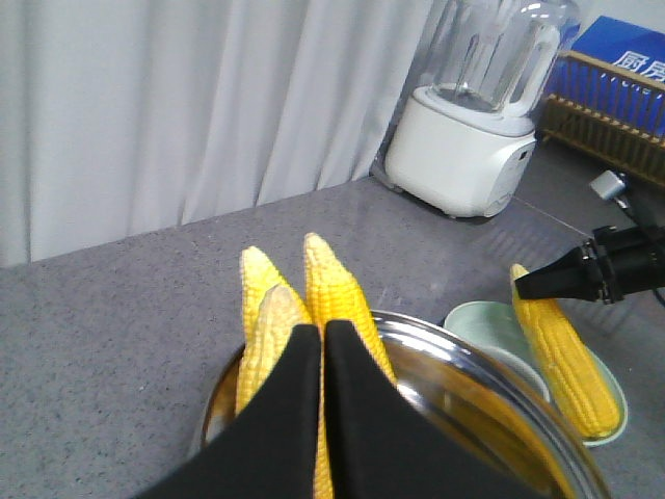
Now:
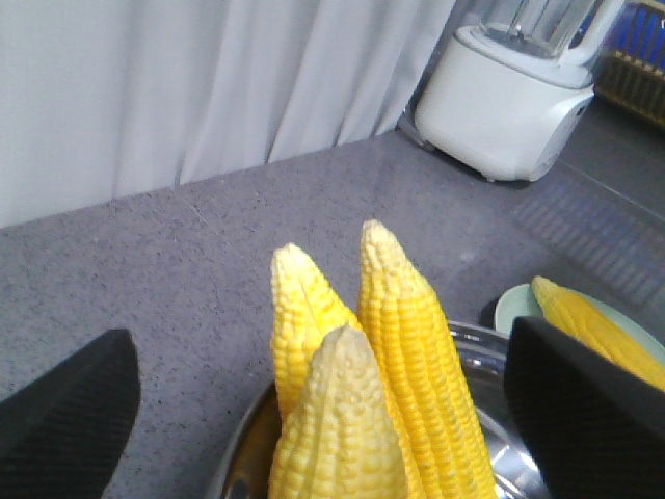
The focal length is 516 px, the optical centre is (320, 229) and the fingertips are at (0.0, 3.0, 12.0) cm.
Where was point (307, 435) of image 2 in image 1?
[256, 348]
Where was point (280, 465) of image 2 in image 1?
[242, 370]
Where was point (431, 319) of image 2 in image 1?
[352, 298]
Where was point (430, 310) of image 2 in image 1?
[351, 292]
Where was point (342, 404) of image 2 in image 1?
[275, 328]
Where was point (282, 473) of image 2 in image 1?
[243, 374]
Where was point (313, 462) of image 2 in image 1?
[259, 362]
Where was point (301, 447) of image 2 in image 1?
[253, 356]
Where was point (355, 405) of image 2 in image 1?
[283, 328]
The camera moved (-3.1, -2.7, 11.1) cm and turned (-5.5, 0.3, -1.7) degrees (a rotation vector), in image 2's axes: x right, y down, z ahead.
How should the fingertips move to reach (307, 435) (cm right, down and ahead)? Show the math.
Same point in image 1: (256, 348)
Lens distortion: small
Corrected for the turn = (256, 348) rotated by (5.5, -0.3, 1.7) degrees = (252, 295)
Disparity in y = 295 − 435 = -140 px
Pixels from centre = 295 − 229 = 66 px
Depth = (focal length × move down − pixels from centre × move ahead) / disparity = (516 × (-2.7) − 66 × 11.1) / (-140) = (-1393.2 − 732.6) / (-140) = -2125.8 / (-140) = 15.2 cm
Right of the camera = (x − centre x) × depth / focal length = (307 − 320) × 15.2 / 516 = -0.4 cm
Down from the camera = (y − centre y) × depth / focal length = (435 − 229) × 15.2 / 516 = 6.1 cm
From the fingertips = (right, down, depth) − fingertips = (-0.4, 6.1, 15.2) − (0.0, 3.0, 12.0) = (-0.4, 3.1, 3.2) cm
If I closed now, would that point be between the fingertips? no
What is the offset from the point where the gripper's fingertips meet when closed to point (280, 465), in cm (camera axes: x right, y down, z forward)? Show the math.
Same point in image 1: (242, 370)
Lens distortion: small
Corrected for the turn = (242, 370) rotated by (5.5, -0.3, 1.7) degrees = (238, 316)
Disparity in y = 316 − 465 = -149 px
Pixels from centre = 316 − 229 = 87 px
Depth = (focal length × move down − pixels from centre × move ahead) / disparity = (516 × (-2.7) − 87 × 11.1) / (-149) = (-1393.2 − 965.7) / (-149) = -2358.9 / (-149) = 15.8 cm
Right of the camera = (x − centre x) × depth / focal length = (280 − 320) × 15.8 / 516 = -1.2 cm
Down from the camera = (y − centre y) × depth / focal length = (465 − 229) × 15.8 / 516 = 7.2 cm
From the fingertips = (right, down, depth) − fingertips = (-1.2, 7.2, 15.8) − (0.0, 3.0, 12.0) = (-1.2, 4.2, 3.8) cm
If I closed now, would that point be between the fingertips? no
